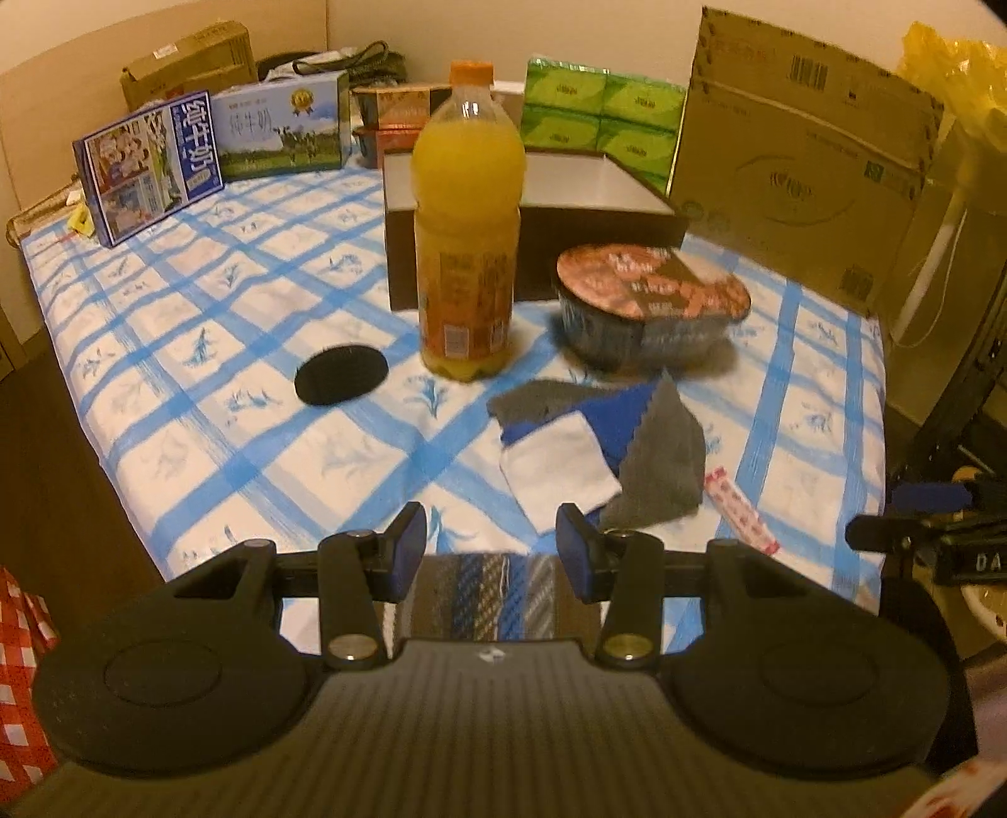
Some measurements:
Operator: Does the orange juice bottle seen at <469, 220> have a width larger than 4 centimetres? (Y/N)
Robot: Y.
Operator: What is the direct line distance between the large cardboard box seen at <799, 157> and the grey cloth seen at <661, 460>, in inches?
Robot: 21.8 inches.
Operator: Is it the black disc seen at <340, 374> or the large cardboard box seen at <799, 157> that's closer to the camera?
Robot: The black disc.
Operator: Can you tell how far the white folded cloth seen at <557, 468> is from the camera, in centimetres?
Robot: 34.5 centimetres.
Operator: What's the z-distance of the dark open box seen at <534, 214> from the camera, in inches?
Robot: 17.6 inches.
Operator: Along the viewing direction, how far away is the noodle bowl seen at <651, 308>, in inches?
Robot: 15.1 inches.
